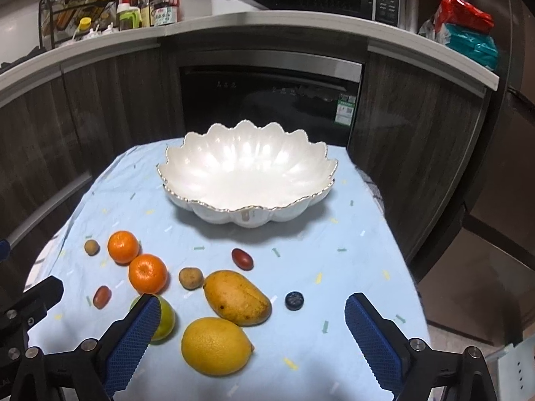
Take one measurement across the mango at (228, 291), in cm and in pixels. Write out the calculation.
Physical size ≈ 7.4 cm
Edge pixels: (210, 273), (260, 324)
Size in the image = √((260 − 210)² + (324 − 273)²) = 71 px
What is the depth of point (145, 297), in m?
0.101
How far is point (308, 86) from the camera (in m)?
0.511
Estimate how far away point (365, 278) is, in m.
0.267
